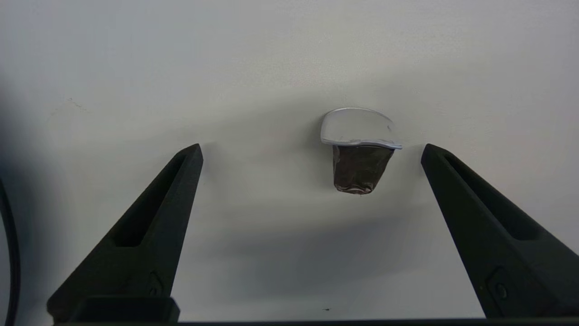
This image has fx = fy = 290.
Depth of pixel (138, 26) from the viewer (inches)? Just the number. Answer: 4.9
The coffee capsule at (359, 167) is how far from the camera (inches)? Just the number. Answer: 4.2
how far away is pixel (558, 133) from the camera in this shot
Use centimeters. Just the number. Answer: 12.5
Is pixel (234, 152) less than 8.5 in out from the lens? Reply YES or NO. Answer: YES
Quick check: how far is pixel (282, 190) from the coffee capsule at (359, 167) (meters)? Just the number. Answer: 0.042
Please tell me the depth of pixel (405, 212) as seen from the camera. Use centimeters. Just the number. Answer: 13.4
